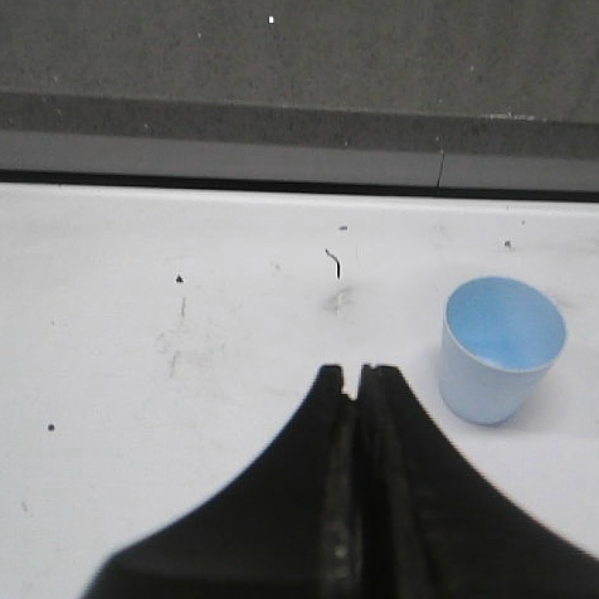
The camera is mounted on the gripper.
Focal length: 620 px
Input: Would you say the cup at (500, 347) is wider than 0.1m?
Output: no
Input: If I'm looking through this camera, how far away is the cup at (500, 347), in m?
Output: 0.449m
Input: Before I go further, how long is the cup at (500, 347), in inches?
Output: 4.0in
